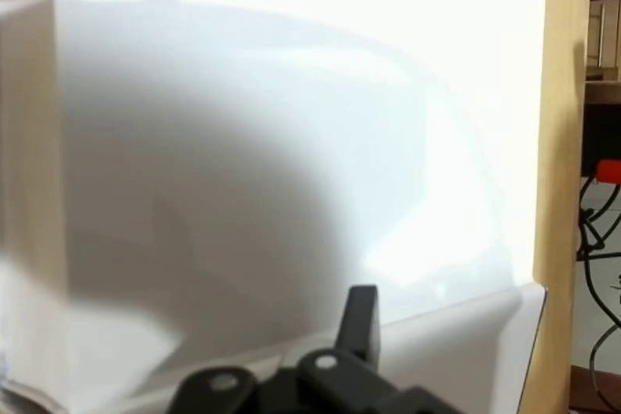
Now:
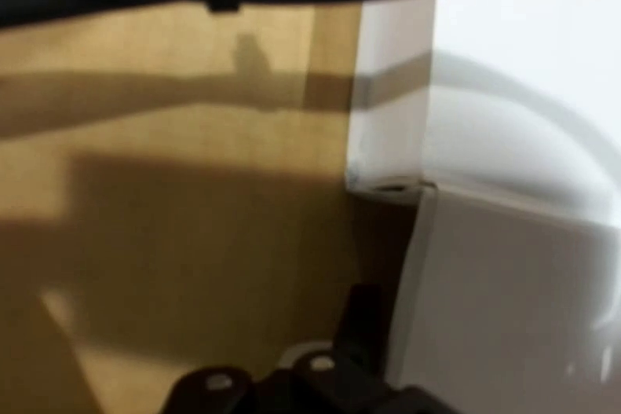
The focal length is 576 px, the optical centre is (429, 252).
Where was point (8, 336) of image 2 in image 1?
out of view
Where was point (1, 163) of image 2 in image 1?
out of view
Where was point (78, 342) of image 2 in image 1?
out of view
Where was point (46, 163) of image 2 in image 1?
out of view
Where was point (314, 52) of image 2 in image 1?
out of view
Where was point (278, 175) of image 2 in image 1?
out of view
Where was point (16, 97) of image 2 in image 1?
out of view
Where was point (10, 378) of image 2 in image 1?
out of view
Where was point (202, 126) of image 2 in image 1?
out of view
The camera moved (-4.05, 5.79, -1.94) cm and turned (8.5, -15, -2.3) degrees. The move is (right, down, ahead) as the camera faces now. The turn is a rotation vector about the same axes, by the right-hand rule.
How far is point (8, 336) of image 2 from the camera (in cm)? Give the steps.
Same point in image 1: out of view, so can't triangulate
Depth ≈ 10.9 cm
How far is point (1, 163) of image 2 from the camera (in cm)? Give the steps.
Same point in image 1: out of view, so can't triangulate
Depth ≈ 10.8 cm
